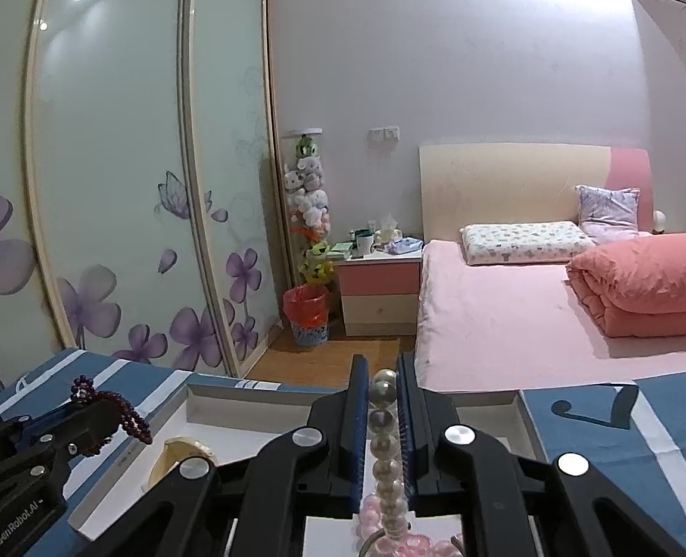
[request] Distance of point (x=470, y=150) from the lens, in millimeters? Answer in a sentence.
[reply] The camera sees point (x=470, y=150) at a depth of 1918mm.
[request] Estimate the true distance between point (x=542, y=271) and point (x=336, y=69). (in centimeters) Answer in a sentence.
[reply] The estimated distance from point (x=336, y=69) to point (x=542, y=271) is 166.2cm.
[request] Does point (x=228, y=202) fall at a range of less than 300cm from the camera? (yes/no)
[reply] Yes
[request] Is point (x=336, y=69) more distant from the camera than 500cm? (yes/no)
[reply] No
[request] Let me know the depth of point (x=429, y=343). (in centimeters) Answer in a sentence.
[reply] The camera is separated from point (x=429, y=343) by 107.6cm.
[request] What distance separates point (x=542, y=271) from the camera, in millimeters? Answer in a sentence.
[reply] Along the camera's viewing axis, point (x=542, y=271) is 1479mm out.
